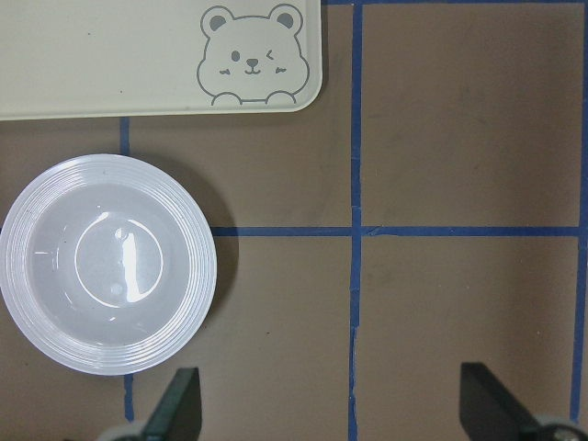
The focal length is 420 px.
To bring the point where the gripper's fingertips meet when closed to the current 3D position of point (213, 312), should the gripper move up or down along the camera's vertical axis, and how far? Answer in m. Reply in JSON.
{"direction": "down", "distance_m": 0.042}

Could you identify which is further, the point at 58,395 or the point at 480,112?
the point at 58,395

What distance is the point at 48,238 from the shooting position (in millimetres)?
433

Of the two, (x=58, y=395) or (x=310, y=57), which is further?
(x=58, y=395)

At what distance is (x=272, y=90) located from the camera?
43.7cm

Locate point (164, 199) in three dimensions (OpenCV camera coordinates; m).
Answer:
(-0.132, -0.017, 0.418)

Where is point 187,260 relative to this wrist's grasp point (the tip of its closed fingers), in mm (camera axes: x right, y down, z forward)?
(-123, -17, 269)

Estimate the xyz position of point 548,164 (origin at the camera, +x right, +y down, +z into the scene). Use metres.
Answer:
(0.258, -0.055, 0.440)

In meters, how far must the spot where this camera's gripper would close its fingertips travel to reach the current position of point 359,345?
0.31

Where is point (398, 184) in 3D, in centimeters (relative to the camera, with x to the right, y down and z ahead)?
(10.3, -3.5, 44.4)

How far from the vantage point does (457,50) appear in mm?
434

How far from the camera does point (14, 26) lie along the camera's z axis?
437 millimetres

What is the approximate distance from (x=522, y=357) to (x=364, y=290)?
18.5cm

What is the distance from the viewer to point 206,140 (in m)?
0.44

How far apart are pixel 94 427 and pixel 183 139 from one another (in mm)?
333

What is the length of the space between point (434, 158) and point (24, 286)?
439 mm

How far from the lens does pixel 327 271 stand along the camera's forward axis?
1.479ft

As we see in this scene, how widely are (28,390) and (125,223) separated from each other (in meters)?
0.22

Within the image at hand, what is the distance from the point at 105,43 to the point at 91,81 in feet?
0.14

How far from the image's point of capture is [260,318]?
455 mm

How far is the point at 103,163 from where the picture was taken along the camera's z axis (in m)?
0.42

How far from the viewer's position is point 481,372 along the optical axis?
0.14 meters

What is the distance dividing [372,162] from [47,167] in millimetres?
343

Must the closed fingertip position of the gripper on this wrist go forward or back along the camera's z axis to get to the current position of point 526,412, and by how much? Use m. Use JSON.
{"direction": "back", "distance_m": 0.045}
